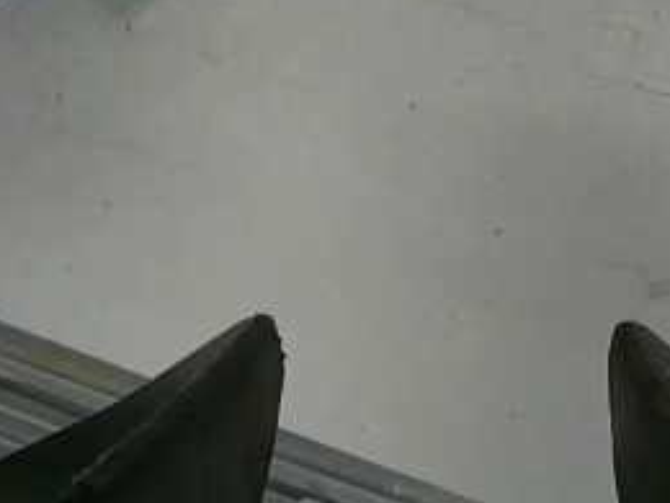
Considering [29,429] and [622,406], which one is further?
[29,429]

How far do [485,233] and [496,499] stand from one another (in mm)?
99

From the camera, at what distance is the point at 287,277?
33.5 cm

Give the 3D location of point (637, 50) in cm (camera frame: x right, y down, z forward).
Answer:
(7.6, -5.1, 24.6)

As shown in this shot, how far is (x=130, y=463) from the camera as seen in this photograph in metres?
0.095

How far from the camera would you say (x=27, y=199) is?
0.377 metres

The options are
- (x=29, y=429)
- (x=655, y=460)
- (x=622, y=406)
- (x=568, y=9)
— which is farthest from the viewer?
(x=29, y=429)

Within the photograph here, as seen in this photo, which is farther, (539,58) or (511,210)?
(511,210)

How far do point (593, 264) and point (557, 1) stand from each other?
0.075m

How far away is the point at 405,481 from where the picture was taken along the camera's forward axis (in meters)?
0.354

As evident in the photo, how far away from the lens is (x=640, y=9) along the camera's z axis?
0.791 feet

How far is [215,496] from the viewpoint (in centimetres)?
11.8

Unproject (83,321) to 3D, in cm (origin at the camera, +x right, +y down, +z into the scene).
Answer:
(-9.1, 2.6, 39.2)

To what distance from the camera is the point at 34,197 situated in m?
0.374

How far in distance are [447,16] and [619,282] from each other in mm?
88

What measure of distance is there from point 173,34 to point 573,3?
12.6 cm

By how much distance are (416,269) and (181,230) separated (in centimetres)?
8.5

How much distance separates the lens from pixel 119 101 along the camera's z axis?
336mm

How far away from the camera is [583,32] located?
25.1cm

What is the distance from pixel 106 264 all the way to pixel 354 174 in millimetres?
113

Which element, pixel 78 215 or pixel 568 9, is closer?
pixel 568 9

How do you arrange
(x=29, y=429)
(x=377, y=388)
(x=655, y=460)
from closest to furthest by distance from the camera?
(x=655, y=460)
(x=377, y=388)
(x=29, y=429)

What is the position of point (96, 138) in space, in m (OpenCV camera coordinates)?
(-0.077, -0.038, 0.348)
